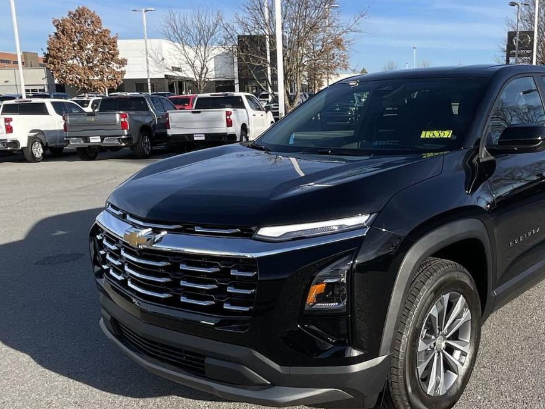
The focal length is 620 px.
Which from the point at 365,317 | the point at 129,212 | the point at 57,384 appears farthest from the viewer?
the point at 57,384

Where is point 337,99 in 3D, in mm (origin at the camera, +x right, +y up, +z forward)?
(476, 764, 4495)

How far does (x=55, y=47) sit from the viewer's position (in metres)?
58.6

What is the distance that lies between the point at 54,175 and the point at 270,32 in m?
20.0

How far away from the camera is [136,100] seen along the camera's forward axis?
19021 millimetres

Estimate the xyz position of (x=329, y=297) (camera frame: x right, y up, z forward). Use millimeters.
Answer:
(235, -386, 2532)

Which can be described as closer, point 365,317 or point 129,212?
point 365,317

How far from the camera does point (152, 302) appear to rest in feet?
9.61

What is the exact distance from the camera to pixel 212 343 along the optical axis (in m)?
2.67

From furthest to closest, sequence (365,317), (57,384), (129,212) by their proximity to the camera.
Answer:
(57,384) > (129,212) > (365,317)

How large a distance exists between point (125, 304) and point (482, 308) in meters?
1.89

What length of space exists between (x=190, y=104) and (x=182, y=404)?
19190mm

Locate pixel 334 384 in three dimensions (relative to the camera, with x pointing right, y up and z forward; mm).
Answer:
(262, -758, 2564)

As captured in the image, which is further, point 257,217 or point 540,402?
point 540,402

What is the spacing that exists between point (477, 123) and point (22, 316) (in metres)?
3.61

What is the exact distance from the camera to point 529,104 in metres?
4.01

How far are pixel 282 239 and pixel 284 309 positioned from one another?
29 centimetres

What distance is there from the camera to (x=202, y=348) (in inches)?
106

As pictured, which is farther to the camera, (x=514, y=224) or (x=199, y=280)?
(x=514, y=224)

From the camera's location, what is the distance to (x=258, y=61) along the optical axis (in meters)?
38.0

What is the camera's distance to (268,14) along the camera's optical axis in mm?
31406

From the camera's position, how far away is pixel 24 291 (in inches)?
216

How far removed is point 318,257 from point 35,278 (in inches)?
161
